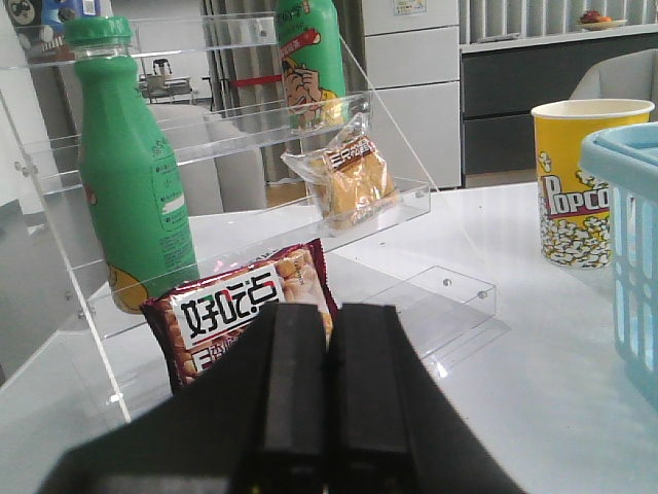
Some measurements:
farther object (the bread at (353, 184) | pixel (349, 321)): the bread at (353, 184)
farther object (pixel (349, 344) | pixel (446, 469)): pixel (349, 344)
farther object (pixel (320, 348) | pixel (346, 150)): pixel (346, 150)
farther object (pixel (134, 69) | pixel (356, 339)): pixel (134, 69)
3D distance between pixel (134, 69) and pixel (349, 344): 31 cm
